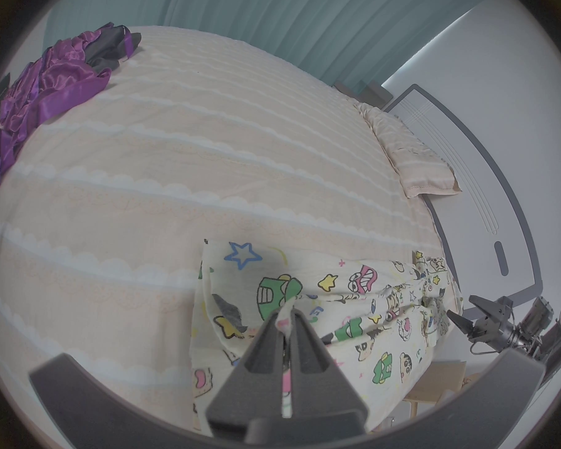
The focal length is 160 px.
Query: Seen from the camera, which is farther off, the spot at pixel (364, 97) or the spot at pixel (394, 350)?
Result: the spot at pixel (364, 97)
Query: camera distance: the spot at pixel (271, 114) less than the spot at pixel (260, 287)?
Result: no
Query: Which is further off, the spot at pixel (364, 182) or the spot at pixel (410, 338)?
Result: the spot at pixel (364, 182)
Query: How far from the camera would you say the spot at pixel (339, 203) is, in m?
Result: 0.243 m
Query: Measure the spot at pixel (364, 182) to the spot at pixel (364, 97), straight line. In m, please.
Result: 1.409 m
